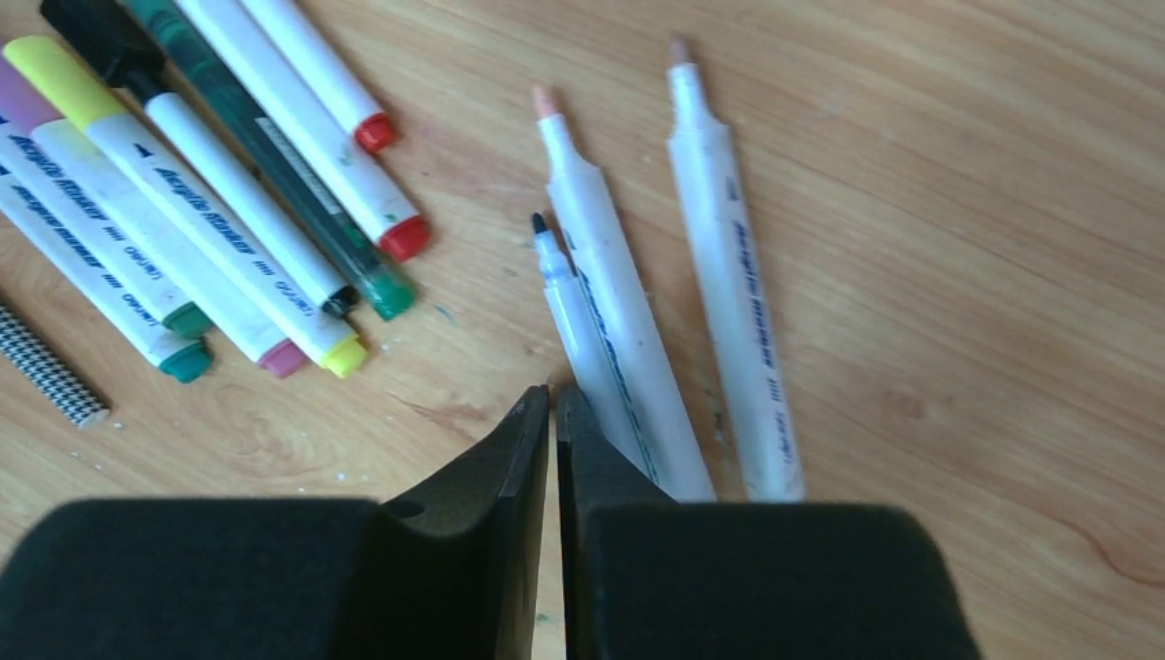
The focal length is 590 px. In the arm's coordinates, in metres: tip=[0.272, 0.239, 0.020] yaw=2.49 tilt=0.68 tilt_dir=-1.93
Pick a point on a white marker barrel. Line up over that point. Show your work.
White marker barrel: at (176, 354)
Where the gripper would land: (557, 398)
Offset right in the image ≈ -0.111 m
Offset up in the image ≈ 0.007 m
Image right, in the arm's axes = (cos(yaw), sin(yaw)) = (cos(2.49), sin(2.49)) = (-0.795, 0.606)
Image up, in the arm's axes = (-sin(yaw), cos(yaw)) = (-0.606, -0.795)
Move = offset right * image right + offset up * image up = -0.111 * (-0.795, 0.606) + 0.007 * (-0.606, -0.795) = (0.084, -0.073) m
New position = tip + move = (0.272, 0.239) + (0.084, -0.073) = (0.356, 0.166) m
Distance to move = sqrt(0.084^2 + (-0.073)^2) = 0.111 m
Lined up to begin with (within 0.02 m)? 0.111 >= 0.02, so no
